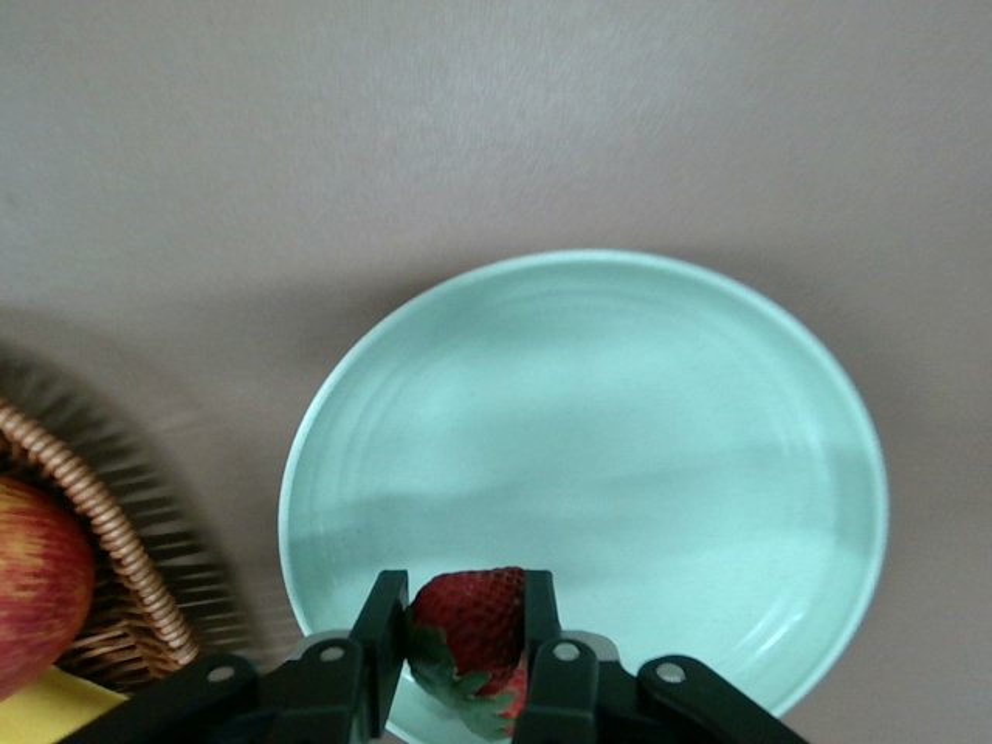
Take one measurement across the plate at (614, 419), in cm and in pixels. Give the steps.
True size ≈ 18.6 cm
Edge pixels: (305, 414), (886, 513)
Apparent size = sqrt((886 - 305)^2 + (513 - 414)^2) = 589 px
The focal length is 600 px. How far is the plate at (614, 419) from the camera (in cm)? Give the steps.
Depth = focal length * true size / apparent size = 600 * 18.6 / 589 = 18.9 cm
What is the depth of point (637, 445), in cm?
20.7
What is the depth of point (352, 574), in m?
0.217
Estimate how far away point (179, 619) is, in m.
0.199
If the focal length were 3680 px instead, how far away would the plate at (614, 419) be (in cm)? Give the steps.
Depth = focal length * true size / apparent size = 3680 * 18.6 / 589 = 116.2 cm
